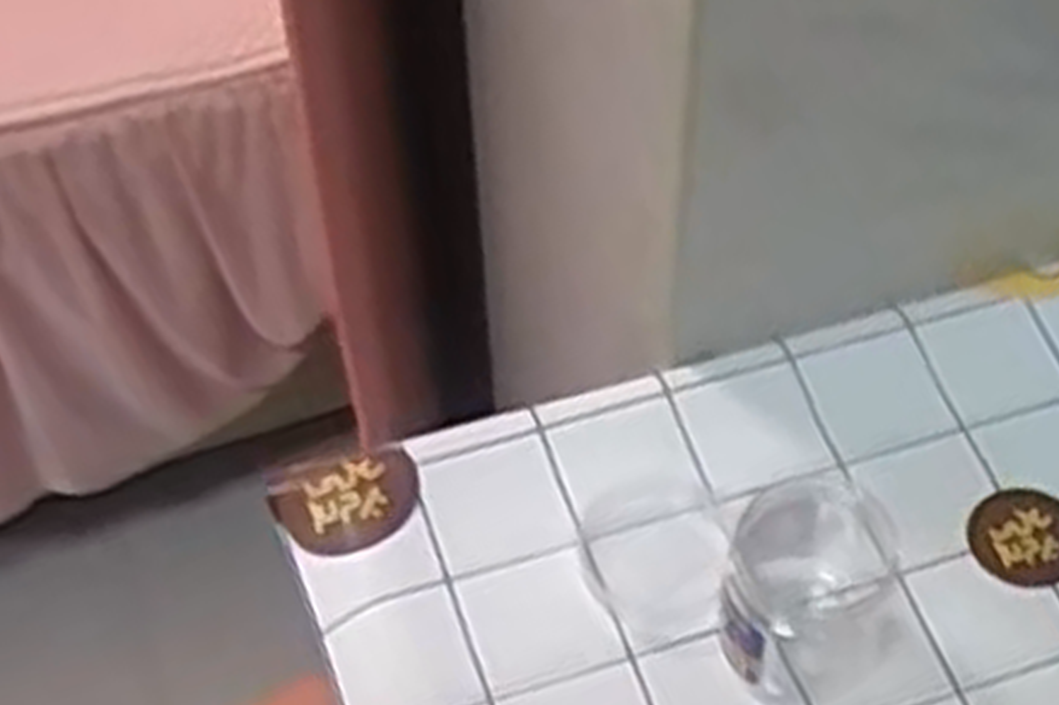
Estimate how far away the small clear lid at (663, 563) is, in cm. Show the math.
Opposite edges: (653, 482), (653, 647)
Real size: about 5.5 cm
Size in pixels = 647 - 482 = 165 px
Focal length: about 1650 px
Distance from the camera = focal length * real size / size in pixels = 1650 * 5.5 / 165 = 55.0 cm
